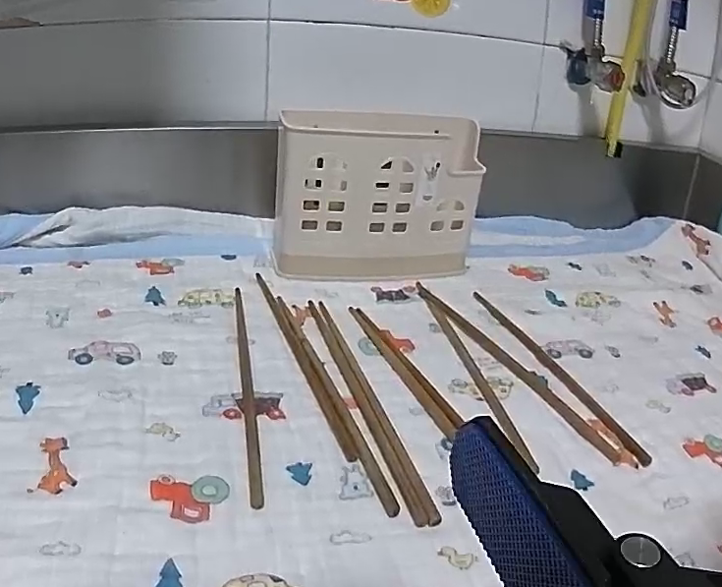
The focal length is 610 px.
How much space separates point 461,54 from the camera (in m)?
0.646

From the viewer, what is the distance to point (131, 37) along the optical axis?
1.753 ft

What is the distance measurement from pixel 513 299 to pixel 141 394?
1.172 ft

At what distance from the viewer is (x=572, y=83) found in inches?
27.68

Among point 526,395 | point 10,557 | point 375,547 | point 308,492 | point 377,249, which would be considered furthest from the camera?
point 377,249

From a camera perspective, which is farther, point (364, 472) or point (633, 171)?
point (633, 171)

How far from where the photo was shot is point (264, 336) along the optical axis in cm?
47.4

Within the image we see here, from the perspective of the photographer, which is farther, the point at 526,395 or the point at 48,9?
the point at 48,9

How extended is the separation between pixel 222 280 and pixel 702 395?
45.1 centimetres

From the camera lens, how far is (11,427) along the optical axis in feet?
1.098

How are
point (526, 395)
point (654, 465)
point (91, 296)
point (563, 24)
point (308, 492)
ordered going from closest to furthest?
point (308, 492)
point (654, 465)
point (526, 395)
point (91, 296)
point (563, 24)

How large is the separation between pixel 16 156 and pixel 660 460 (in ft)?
2.101

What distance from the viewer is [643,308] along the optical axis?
0.593 meters

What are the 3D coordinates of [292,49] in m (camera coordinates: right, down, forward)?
(-0.064, -0.252, 0.591)

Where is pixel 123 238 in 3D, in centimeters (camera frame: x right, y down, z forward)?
(-23.6, -5.4, 57.0)

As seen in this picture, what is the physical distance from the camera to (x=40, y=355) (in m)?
0.405

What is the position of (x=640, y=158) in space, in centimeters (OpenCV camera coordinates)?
(39.8, -17.3, 76.4)

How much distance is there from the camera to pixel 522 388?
1.490 feet

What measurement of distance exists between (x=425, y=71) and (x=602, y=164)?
28.1 centimetres

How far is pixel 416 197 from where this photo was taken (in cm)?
54.9

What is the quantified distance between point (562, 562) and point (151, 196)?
0.586 metres

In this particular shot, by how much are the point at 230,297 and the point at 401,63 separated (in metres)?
0.323

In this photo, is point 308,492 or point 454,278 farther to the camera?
point 454,278
